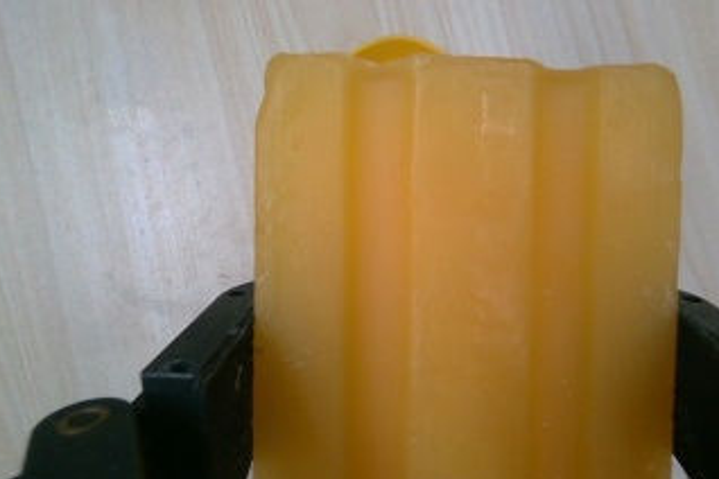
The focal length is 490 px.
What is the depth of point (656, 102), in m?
0.076
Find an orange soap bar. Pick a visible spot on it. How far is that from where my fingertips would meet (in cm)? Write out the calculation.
Where the fingertips would meet: at (445, 299), depth ~ 11.2 cm
Orange soap bar: at (469, 177), depth ~ 7.5 cm
Forward = object depth - fingertip depth = 7.5 - 11.2 = -3.7 cm
Right of the fingertips ~ 0.1 cm
Down from the fingertips ~ -2.1 cm
Distance = sqrt(forward**2 + right**2 + down**2) = sqrt((-3.7)**2 + 0.1**2 + (-2.1)**2) = 4.3 cm
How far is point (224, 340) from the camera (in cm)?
7.3
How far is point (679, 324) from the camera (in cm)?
8.0
